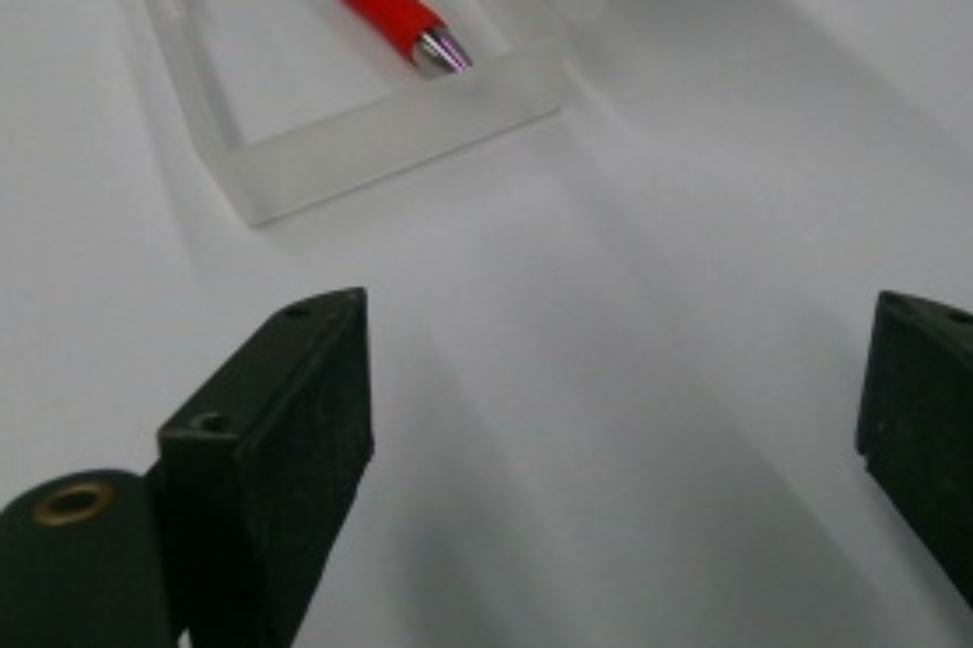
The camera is 4.5 inches above the work surface.
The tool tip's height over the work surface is 0.6 inches.
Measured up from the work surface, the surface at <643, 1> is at 0.0 inches.
